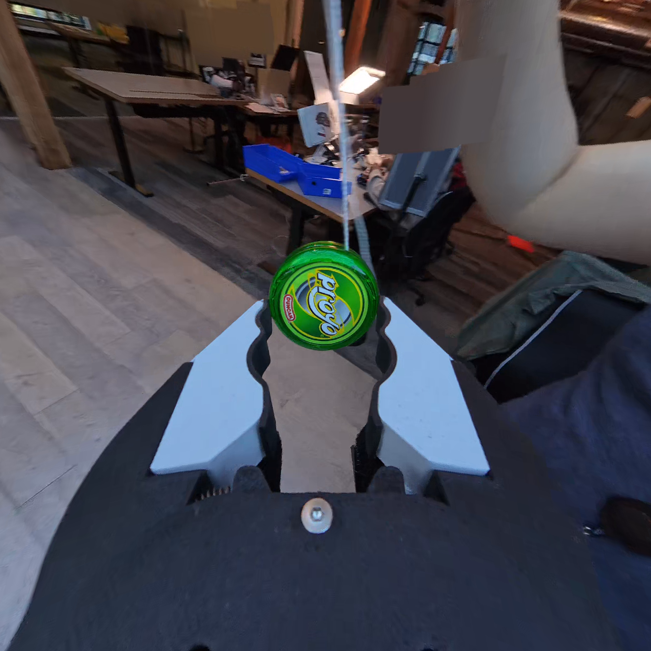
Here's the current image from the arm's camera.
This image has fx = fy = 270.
Prompt: dist the cream sleeve at (528, 141) to the green yoyo at (324, 296), in mm? A rough figure will do.
Response: about 268 mm

Prompt: Is the green yoyo at (324, 296) more remote from the camera than the cream sleeve at (528, 141)? Return a boolean.
Response: false

Prompt: Can you tell if the spot at pixel (554, 172) is closer to the camera than the spot at pixel (103, 36)? Return a boolean.
Response: true

Prompt: Please give distance of the spot at pixel (554, 172) from the spot at pixel (238, 84). [mm] A rough figure will do.
Response: about 4134 mm

Prompt: How much farther from the camera is the spot at pixel (238, 84) than the spot at pixel (566, 118), in mm? A rough figure will do.
Response: about 2937 mm

Prompt: How much distance separates the camera from the spot at pixel (38, 605), in mm? A rough figure will do.
Response: about 43 mm

Prompt: Could you estimate how far the spot at pixel (323, 296) is from the camera, in mm? A rough figure will do.
Response: about 135 mm

